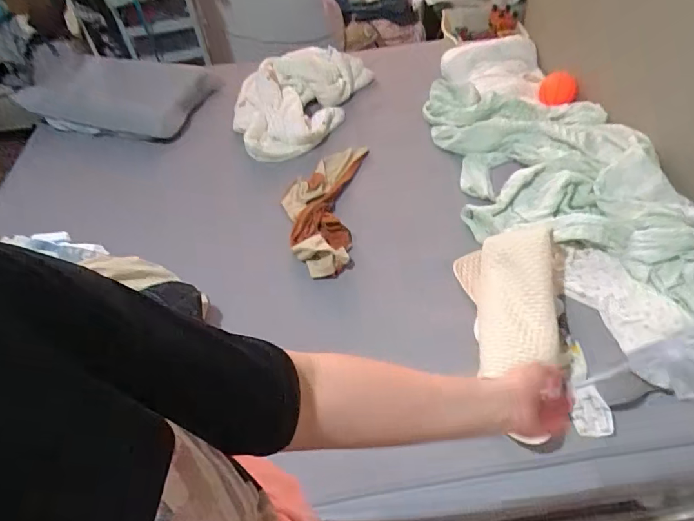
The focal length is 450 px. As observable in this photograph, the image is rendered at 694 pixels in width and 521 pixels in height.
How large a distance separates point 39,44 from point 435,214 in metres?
2.024

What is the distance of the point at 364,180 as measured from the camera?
141.2cm

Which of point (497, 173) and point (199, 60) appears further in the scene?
point (199, 60)

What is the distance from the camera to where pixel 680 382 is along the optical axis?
0.892 meters

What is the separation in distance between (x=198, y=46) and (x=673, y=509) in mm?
2697

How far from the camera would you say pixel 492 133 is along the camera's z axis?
1.355 metres

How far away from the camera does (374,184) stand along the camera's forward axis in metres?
1.419

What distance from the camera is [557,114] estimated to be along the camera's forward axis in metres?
1.362

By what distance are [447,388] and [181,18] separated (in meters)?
2.256

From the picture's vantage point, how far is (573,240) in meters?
1.028

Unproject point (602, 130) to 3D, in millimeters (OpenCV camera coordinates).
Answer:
(675, -343, 1191)

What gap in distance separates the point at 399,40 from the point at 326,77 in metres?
0.876

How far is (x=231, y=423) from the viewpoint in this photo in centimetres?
36.5

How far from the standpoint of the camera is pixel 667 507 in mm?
987

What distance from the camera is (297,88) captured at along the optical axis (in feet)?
5.189

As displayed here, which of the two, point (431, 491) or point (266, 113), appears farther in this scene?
point (266, 113)

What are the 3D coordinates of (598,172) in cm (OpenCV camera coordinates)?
(60.9, -21.3, 109.0)

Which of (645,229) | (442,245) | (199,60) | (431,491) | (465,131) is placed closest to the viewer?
(431,491)

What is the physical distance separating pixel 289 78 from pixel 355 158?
16.85 inches

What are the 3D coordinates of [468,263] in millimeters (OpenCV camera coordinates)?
(318, 8, 1178)

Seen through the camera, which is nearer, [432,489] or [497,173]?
[432,489]

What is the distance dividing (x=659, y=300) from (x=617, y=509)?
1.628 ft

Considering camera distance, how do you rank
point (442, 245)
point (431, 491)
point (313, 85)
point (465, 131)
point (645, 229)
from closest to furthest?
point (431, 491) → point (645, 229) → point (442, 245) → point (465, 131) → point (313, 85)
